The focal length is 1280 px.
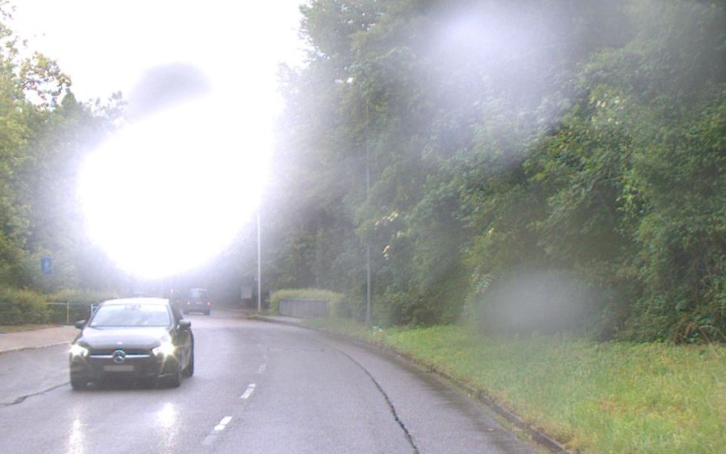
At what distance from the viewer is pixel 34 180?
50416mm

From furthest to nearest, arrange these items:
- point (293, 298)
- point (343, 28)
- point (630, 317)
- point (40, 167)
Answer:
point (293, 298) → point (343, 28) → point (40, 167) → point (630, 317)

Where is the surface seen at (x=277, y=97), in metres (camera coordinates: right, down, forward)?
(-3.75, -5.41, 56.51)

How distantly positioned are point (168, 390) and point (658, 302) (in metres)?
8.59

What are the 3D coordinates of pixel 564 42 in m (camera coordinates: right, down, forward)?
(5.28, -4.60, 33.72)

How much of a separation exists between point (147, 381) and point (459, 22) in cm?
2544

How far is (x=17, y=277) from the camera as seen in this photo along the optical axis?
195ft

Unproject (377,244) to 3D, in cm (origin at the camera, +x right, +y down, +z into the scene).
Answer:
(51, 56, 4463)

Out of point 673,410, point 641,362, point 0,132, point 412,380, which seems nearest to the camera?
point 673,410

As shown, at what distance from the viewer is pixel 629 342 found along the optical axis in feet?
73.4

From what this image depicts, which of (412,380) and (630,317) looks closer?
(412,380)

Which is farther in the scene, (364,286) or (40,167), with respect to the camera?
(364,286)

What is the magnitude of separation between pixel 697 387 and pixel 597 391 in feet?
3.69

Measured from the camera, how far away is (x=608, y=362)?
18566mm

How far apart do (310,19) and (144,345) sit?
31451mm

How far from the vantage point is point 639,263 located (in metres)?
25.2

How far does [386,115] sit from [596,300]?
51.4ft

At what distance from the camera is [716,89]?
20.8 meters

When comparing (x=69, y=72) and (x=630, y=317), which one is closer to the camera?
(x=630, y=317)

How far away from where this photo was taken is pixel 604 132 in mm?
26213

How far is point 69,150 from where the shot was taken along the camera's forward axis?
157ft

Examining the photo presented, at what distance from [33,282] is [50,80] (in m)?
15.1

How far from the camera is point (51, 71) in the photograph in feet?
160
